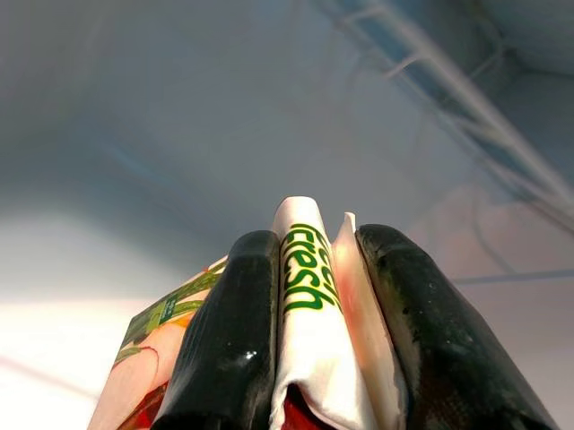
Tell me the distance between point (371, 317) and point (488, 173).
(1) 12.7 centimetres
(2) 6.2 centimetres
(3) 3.0 centimetres
(4) 25.8 centimetres
-> 4
Point (146, 357) is how far from point (324, 85)?
(1) 10.1 centimetres
(2) 22.0 centimetres
-> 2
What's the depth of point (146, 357) in this frame?
(1) 10.4 centimetres
(2) 29.3 centimetres
(3) 17.5 centimetres
-> 1
Find the distance between point (371, 317) and the camera.
(1) 4.2 centimetres
(2) 1.5 centimetres
(3) 7.1 centimetres
(4) 2.5 centimetres
-> 3
